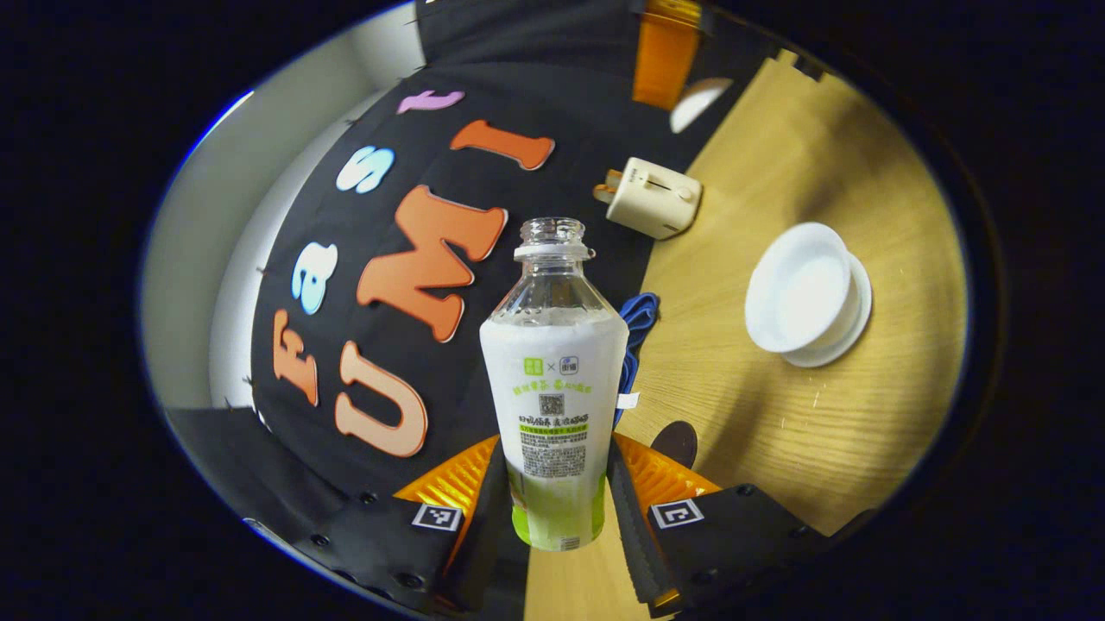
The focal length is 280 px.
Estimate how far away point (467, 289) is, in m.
0.559
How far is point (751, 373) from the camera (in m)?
0.152
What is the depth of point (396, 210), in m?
0.583
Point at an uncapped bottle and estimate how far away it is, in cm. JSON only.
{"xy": [555, 379], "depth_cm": 8.8}
